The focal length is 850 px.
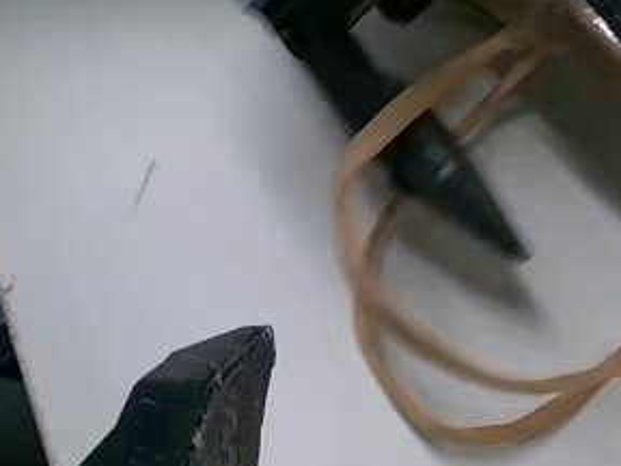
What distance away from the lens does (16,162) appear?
240 mm

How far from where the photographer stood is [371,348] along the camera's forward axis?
190 millimetres

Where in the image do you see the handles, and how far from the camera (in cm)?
(503, 382), 18.0 cm

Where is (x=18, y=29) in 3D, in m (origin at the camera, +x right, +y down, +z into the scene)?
(-0.089, -0.062, 0.272)

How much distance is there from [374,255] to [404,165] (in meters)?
0.026

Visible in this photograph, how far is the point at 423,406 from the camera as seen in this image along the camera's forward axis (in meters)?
0.180

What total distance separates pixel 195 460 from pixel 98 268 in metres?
0.151

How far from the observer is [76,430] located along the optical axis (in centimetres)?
19.2

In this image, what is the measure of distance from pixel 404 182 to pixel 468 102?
1.83 inches

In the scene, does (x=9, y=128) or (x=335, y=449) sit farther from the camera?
(x=9, y=128)

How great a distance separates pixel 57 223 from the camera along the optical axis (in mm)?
225

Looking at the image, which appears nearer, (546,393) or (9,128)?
(546,393)

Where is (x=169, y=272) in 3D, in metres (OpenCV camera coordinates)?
(-0.034, 0.010, 0.211)

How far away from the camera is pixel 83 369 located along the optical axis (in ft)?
0.657

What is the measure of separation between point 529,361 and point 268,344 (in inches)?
3.82

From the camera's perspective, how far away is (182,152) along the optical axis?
23.2 cm

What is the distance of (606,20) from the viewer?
172mm

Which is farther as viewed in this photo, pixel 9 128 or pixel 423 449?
pixel 9 128
